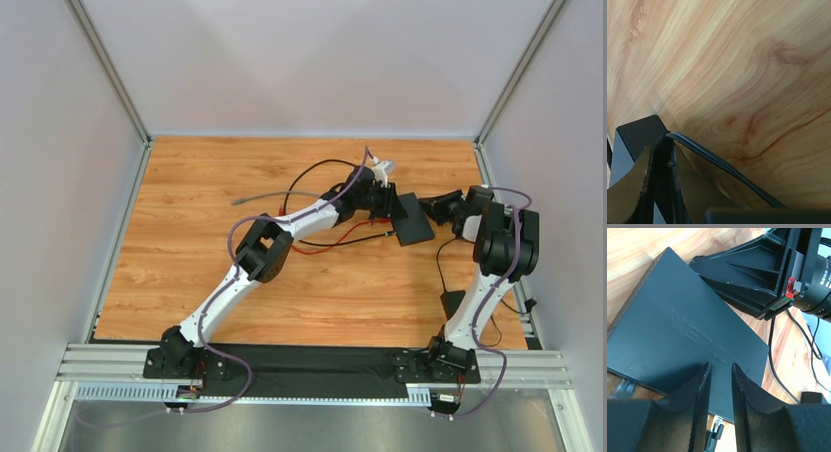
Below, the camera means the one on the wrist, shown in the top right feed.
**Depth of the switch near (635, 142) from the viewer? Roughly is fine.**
6 inches.

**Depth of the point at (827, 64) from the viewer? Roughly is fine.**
3 inches.

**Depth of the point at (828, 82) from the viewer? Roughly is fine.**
3 inches.

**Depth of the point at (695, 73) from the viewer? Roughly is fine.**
5 inches.

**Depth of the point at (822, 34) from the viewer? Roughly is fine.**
3 inches.

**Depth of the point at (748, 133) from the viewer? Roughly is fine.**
4 inches.

